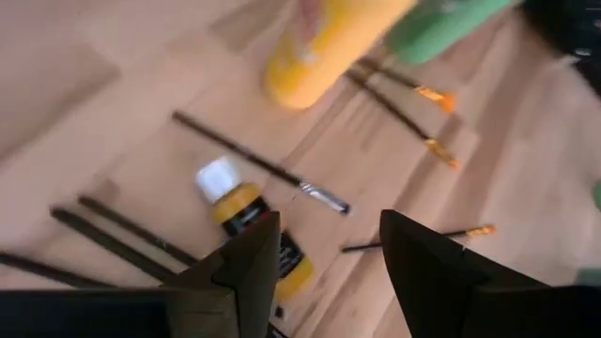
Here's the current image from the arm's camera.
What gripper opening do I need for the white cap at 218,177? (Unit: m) About 0.024 m.
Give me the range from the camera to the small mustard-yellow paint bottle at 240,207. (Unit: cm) About 18.8 cm.
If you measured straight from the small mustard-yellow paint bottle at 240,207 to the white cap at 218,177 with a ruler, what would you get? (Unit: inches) About 0.9 in.
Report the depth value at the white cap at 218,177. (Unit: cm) About 19.1 cm.
